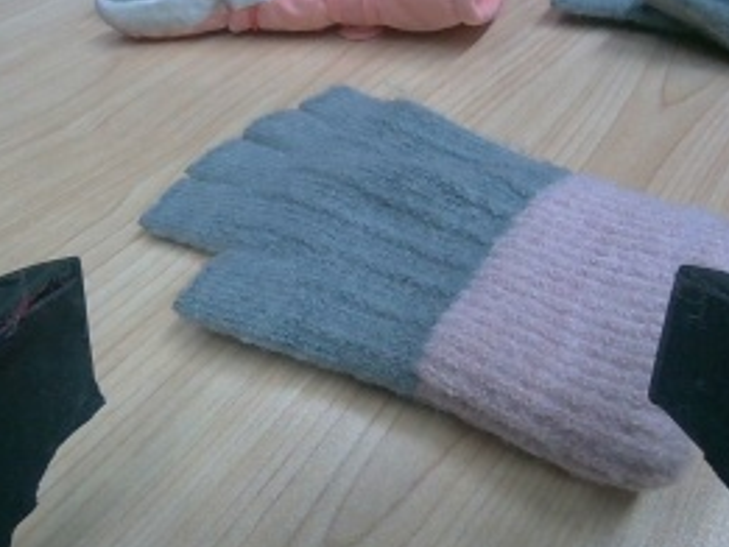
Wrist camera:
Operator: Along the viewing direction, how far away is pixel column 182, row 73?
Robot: roughly 10.4 in
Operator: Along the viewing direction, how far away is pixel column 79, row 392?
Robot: roughly 3.5 in
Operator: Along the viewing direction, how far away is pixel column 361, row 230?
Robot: roughly 6.7 in
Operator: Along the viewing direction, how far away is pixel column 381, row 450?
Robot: roughly 5.3 in
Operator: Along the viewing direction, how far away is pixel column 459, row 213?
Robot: roughly 6.7 in
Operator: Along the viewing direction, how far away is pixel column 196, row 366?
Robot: roughly 6.0 in
